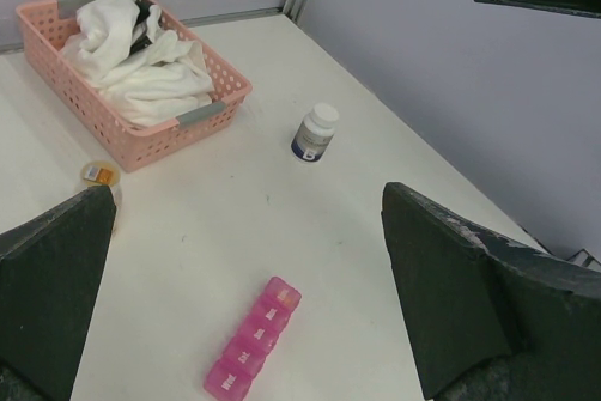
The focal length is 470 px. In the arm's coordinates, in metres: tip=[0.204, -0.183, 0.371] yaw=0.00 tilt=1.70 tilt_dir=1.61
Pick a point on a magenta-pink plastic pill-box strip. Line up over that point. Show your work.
Magenta-pink plastic pill-box strip: pixel (228, 382)
Spot straight below the gripper: below the picture
Gap right in the picture: about 0.081 m
Gap up in the picture: about 0.066 m
Picture right, in the arm's axes = (cos(yaw), sin(yaw)) = (cos(0.00), sin(0.00)) = (1.000, 0.000)
Picture up, in the arm's axes = (-sin(yaw), cos(yaw)) = (0.000, 1.000)
Move = gap right * picture right + gap up * picture up = 0.081 * (1.000, 0.000) + 0.066 * (0.000, 1.000) = (0.081, 0.066) m
Goal = tip + move = (0.204, -0.183) + (0.081, 0.066) = (0.285, -0.117) m
Distance to move = sqrt(0.081^2 + 0.066^2) = 0.104 m
Already lined up (within 0.02 m)? 0.104 >= 0.02, so no
